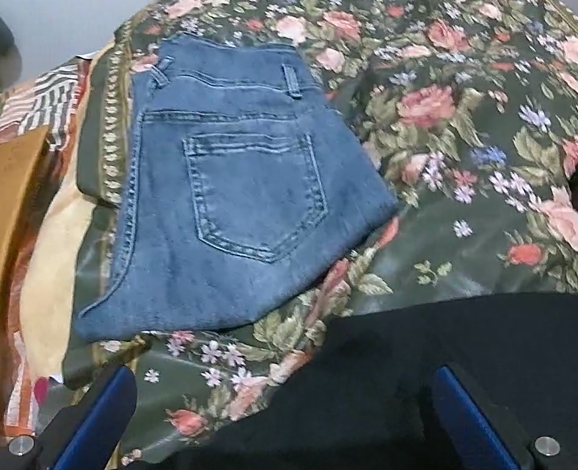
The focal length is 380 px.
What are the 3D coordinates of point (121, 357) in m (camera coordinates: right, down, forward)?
(-0.111, 0.079, 0.220)

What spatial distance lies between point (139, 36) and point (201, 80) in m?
0.216

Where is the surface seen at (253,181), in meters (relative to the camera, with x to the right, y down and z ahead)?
(-0.030, -0.047, 0.326)

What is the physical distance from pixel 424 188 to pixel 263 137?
0.609 feet

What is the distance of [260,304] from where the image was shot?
26.5cm

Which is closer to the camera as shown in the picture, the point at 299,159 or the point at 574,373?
the point at 574,373

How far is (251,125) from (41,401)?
298mm

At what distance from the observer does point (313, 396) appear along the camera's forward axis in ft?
0.474

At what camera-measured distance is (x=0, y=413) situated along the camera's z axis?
251mm

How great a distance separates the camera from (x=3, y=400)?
264 millimetres

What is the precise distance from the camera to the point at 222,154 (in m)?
0.335

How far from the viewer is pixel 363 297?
0.187m

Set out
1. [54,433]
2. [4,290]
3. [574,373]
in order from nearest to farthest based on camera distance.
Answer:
1. [54,433]
2. [574,373]
3. [4,290]

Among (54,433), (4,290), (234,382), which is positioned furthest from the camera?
(4,290)

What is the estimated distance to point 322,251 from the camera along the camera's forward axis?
26.2cm

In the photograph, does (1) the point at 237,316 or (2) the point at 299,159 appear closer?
(1) the point at 237,316

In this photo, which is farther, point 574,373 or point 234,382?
point 234,382

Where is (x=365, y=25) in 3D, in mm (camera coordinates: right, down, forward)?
(104, -287, 448)

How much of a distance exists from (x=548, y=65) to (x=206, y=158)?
359 mm

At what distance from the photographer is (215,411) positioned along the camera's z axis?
21.8cm

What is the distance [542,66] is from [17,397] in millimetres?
605

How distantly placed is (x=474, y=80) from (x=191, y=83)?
26.1cm

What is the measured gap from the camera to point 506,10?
40.1 centimetres
